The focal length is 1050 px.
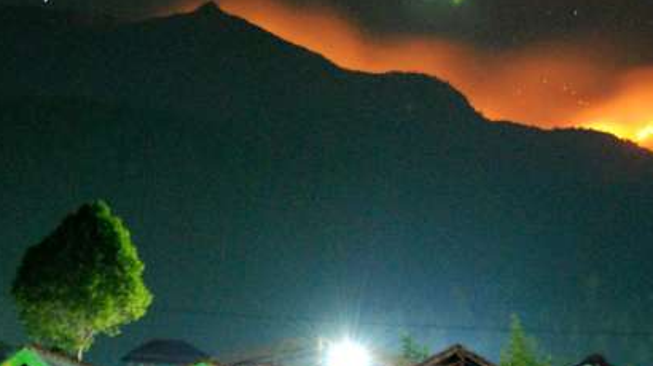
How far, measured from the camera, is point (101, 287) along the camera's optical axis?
52.3 metres

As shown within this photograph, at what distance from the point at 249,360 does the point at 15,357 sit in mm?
33692

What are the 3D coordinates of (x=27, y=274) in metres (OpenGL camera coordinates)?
(-14.87, -4.56, -52.26)

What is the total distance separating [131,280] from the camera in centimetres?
5329

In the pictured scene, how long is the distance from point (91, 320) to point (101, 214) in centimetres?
618

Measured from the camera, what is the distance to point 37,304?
51.9 metres

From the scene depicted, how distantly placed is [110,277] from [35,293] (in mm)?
3702

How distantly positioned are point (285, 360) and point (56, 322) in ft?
38.3

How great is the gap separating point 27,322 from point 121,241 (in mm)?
6161

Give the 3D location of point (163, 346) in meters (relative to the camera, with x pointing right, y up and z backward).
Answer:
(-11.60, -11.60, -74.81)

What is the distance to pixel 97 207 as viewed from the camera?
56392 mm

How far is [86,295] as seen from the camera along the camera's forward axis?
5173cm

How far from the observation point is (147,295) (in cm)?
5428

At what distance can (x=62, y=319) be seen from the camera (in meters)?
52.2

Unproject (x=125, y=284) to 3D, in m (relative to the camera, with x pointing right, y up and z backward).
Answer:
(-10.17, -5.11, -53.07)

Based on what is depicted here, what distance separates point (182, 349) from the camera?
77.0 metres

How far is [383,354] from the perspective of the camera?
190 ft

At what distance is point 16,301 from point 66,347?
145 inches
